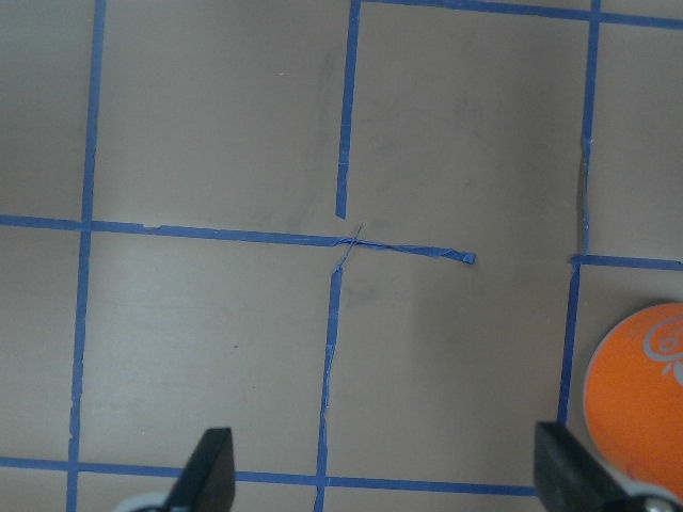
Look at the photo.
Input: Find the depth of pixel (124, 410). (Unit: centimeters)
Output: 48.5cm.
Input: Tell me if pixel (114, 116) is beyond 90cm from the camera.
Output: No.
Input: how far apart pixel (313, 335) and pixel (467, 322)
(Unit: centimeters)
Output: 15.4cm.
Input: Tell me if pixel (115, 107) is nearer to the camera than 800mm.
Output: Yes.
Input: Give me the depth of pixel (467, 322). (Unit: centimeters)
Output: 49.3cm.
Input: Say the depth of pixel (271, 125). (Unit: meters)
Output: 0.480m.
